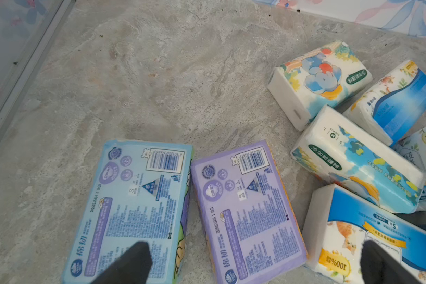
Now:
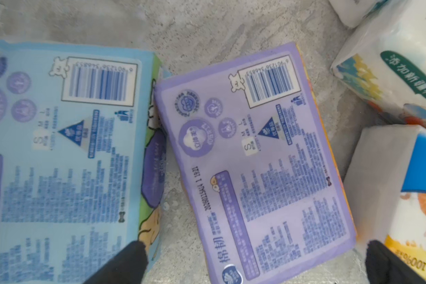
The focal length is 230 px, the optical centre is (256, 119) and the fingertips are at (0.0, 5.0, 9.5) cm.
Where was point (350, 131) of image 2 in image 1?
[305, 193]
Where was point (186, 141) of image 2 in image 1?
[207, 192]
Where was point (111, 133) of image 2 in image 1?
[168, 187]
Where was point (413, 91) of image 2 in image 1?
[328, 165]
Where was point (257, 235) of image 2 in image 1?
[246, 249]
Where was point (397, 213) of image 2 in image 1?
[325, 234]
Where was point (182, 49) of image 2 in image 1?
[201, 143]
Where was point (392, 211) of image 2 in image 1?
[323, 233]
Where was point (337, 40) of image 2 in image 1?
[293, 137]
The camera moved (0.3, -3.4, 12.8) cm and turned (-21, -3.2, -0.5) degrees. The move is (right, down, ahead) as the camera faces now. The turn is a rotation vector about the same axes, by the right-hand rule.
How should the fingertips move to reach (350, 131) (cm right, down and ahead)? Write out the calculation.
Same point in image 1: (305, 193)
Lens distortion: small
Without the rotation = (305, 193) rotated by (21, 3.2, 0.5) degrees = (316, 107)
Parallax in x = 316 - 350 = -34 px
Pixels from centre = 316 - 256 = 60 px
Depth = (focal length * move right - pixels from centre * move ahead) / parallax = (230 * 0.3 - 60 * 12.8) / (-34) = (69 - 768) / (-34) = -699 / (-34) = 20.6 cm
Right of the camera = (x - centre x) * depth / focal length = (350 - 256) * 20.6 / 230 = 8.4 cm
Down from the camera = (y - centre y) * depth / focal length = (131 - 119) * 20.6 / 230 = 1.1 cm
Offset = (right, down, depth) - fingertips = (8.4, 1.1, 20.6) - (0.0, 5.0, 9.5) = (8.4, -3.9, 11.1) cm
If I closed now, would that point be between the fingertips? no
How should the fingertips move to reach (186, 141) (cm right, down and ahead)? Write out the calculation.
Same point in image 1: (207, 192)
Lens distortion: small
Without the rotation = (207, 192) rotated by (21, 3.2, 0.5) degrees = (222, 105)
Parallax in x = 222 - 186 = 36 px
Pixels from centre = 222 - 256 = -34 px
Depth = (focal length * move right - pixels from centre * move ahead) / parallax = (230 * 0.3 - (-34) * 12.8) / 36 = (69 - (-435.2)) / 36 = 504.2 / 36 = 14.0 cm
Right of the camera ≈ -4.2 cm
Down from the camera ≈ 1.2 cm
Offset = (right, down, depth) - fingertips = (-4.2, 1.2, 14.0) - (0.0, 5.0, 9.5) = (-4.2, -3.8, 4.5) cm
If I closed now, would that point be between the fingertips? no
